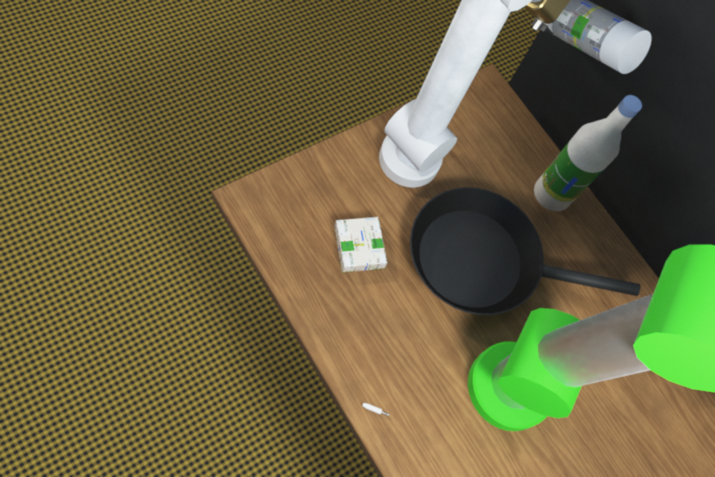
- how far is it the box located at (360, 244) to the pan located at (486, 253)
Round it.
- Around 24 cm
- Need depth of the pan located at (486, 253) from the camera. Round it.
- Around 132 cm
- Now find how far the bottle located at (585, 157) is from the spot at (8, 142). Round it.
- Around 170 cm
